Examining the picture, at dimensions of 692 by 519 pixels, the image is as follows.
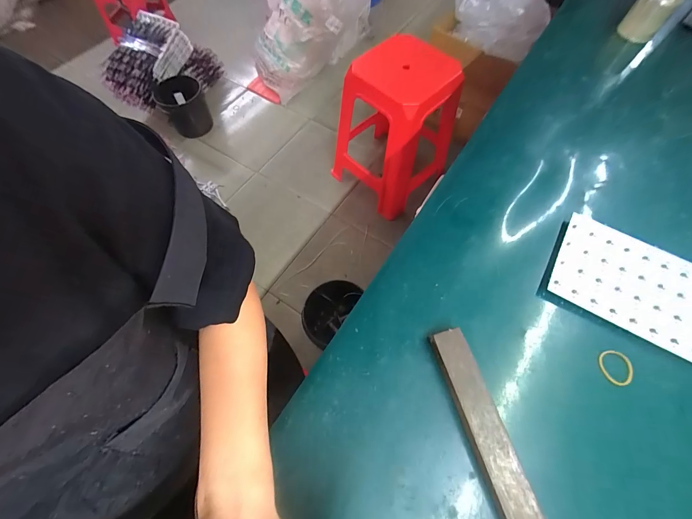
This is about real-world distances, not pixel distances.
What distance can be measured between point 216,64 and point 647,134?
66.35 inches

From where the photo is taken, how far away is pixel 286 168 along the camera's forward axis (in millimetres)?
1326

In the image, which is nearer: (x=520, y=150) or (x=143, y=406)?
(x=143, y=406)

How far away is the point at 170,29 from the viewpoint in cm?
130.3

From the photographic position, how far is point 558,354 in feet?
1.081

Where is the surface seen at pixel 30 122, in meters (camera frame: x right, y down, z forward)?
(-0.151, -0.065, 0.146)

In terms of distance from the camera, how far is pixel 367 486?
0.930ft

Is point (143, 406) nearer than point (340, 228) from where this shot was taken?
Yes

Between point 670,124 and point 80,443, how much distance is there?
2.724ft

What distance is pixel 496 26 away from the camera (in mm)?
1034

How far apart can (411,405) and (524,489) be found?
0.112 m

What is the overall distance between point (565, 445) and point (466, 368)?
4.53 inches

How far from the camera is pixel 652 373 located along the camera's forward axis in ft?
1.051

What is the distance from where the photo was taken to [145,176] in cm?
19.7

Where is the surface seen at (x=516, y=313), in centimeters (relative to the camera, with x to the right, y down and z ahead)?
(19.2, 6.1, 34.7)

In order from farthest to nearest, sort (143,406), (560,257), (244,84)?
(244,84), (560,257), (143,406)

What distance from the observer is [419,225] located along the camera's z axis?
15.41 inches

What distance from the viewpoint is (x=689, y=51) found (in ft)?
1.968

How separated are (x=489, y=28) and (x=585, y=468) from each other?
1.255m

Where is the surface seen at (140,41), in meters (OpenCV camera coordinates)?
(-0.849, -0.900, 1.271)

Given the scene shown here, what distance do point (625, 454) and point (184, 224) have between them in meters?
0.444

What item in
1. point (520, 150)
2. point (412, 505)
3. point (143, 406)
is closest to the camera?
point (143, 406)
